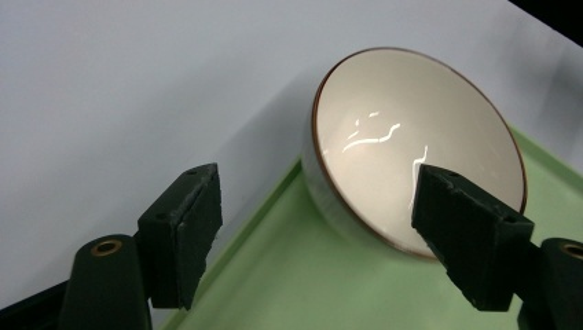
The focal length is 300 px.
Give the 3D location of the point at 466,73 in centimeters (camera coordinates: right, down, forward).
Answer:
(16.8, -8.8, 28.5)

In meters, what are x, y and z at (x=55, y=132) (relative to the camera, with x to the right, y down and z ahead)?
(-0.138, -0.019, 0.173)

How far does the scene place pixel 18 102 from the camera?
0.175 m

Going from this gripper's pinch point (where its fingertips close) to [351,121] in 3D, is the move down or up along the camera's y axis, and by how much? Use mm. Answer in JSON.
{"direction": "up", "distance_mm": 33}

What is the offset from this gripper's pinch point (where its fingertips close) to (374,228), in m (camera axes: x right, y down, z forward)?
(0.024, 0.018, 0.007)

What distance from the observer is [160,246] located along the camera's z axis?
62mm

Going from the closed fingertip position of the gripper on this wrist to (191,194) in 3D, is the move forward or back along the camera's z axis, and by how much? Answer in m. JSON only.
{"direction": "back", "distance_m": 0.039}

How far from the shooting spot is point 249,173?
19.1 centimetres

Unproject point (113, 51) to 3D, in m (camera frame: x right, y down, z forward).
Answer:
(-0.123, -0.079, 0.205)

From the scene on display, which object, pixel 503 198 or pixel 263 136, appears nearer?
pixel 503 198

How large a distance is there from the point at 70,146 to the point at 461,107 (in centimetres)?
22.8

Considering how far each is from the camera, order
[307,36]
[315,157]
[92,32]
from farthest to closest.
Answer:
[307,36]
[92,32]
[315,157]

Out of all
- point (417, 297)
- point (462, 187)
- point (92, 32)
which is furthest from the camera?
point (92, 32)

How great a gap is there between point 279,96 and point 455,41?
207 millimetres

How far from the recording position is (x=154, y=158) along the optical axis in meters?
0.181

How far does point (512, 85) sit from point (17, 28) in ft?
1.340

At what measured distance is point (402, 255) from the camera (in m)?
0.127

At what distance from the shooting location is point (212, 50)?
0.740ft

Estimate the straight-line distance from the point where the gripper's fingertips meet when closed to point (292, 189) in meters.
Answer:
0.077

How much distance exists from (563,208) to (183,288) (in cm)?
29.5

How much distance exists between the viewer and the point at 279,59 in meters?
0.237

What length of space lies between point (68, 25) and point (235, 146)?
14.5 cm

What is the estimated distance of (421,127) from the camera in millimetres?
185

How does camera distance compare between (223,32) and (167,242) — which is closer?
(167,242)

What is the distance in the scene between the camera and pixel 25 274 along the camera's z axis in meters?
0.143

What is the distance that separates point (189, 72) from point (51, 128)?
9.0 centimetres
